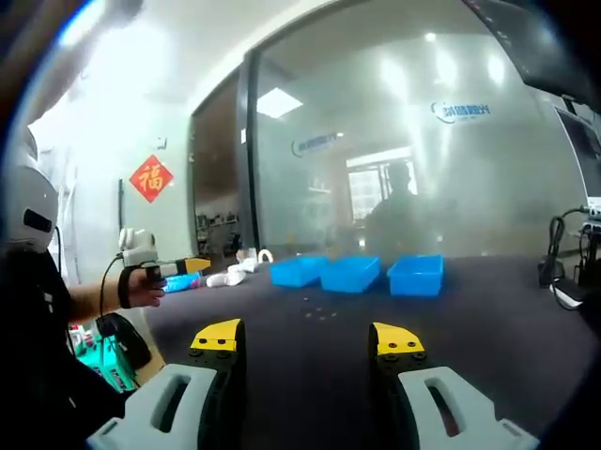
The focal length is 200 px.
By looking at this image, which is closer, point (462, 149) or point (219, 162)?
point (462, 149)

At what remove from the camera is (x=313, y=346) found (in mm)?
242

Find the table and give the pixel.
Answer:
(488, 329)

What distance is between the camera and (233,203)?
51.24 inches

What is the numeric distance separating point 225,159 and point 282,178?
2.131ft

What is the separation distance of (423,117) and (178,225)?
1.879 m

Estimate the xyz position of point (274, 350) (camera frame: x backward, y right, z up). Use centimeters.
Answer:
(-23.7, -5.0, -16.5)

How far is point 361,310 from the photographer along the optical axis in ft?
1.100

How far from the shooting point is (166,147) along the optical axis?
1.359 metres

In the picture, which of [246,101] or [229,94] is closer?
[246,101]

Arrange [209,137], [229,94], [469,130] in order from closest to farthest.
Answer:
[469,130] → [229,94] → [209,137]

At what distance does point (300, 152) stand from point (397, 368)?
2.969 ft

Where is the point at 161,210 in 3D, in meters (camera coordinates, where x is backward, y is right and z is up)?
(-1.368, -1.291, 0.178)

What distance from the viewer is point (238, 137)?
1034 mm

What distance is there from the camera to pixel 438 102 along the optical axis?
19.87 inches

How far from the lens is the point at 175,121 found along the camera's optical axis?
1388 mm

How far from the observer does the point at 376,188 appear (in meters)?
0.693

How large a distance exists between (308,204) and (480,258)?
0.717 m
